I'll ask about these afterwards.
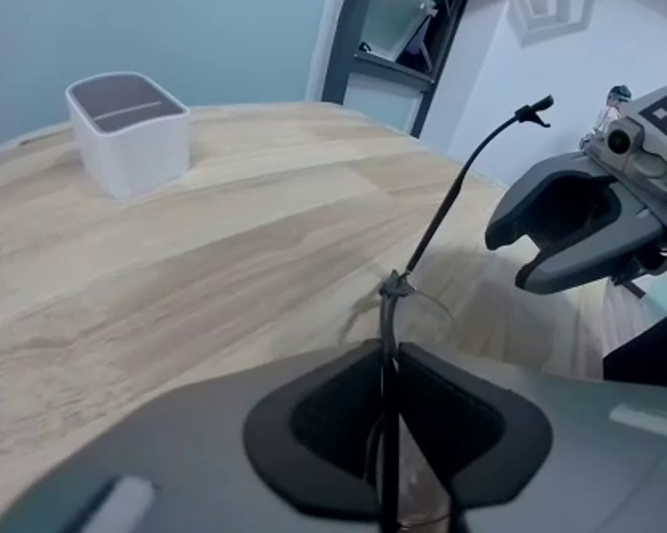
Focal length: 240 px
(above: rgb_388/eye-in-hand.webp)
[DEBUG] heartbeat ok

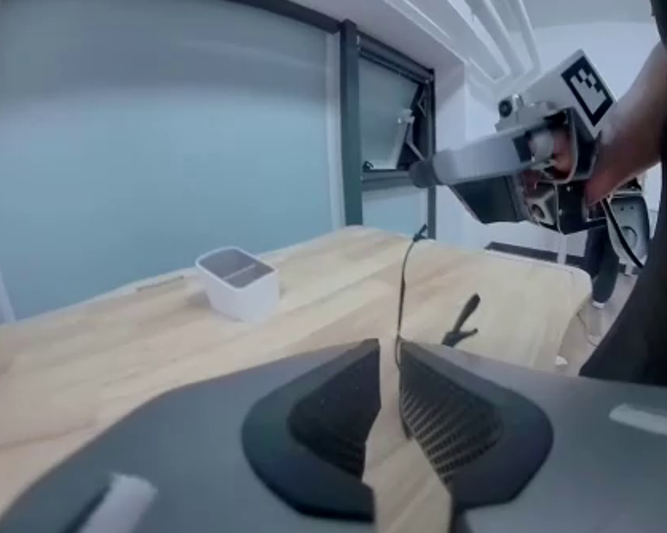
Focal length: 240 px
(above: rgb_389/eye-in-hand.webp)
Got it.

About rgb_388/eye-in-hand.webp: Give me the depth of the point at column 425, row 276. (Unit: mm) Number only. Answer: 182
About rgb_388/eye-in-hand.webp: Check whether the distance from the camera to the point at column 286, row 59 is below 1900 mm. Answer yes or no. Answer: yes
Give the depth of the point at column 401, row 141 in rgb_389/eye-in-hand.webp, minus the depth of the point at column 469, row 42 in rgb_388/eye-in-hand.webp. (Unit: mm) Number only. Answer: 719
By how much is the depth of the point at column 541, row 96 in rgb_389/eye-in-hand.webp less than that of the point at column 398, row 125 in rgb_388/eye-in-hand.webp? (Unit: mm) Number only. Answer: 1364
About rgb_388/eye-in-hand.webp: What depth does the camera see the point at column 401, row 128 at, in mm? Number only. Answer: 1535
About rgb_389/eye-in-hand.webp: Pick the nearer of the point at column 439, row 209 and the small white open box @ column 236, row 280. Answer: small white open box @ column 236, row 280
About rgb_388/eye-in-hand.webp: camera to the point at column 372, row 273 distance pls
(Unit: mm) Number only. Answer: 176
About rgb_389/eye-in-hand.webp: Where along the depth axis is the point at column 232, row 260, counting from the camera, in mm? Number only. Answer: 477
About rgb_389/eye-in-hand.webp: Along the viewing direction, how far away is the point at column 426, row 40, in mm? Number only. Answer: 1048
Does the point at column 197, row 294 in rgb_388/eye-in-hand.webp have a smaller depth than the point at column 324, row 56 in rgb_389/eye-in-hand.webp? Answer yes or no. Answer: yes
